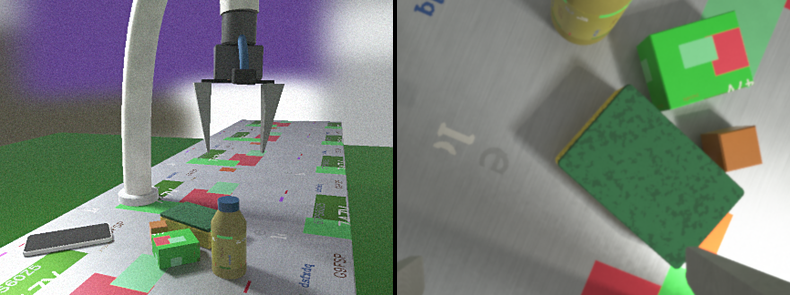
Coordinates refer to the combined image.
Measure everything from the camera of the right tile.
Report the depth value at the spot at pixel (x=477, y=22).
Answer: It's 9.5 inches away.
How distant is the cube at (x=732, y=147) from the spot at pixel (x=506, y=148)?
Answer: ~6.4 inches
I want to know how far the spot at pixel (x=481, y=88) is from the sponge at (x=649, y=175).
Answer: Estimated: 5.4 inches.
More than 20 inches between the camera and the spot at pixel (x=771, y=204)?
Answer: Nope
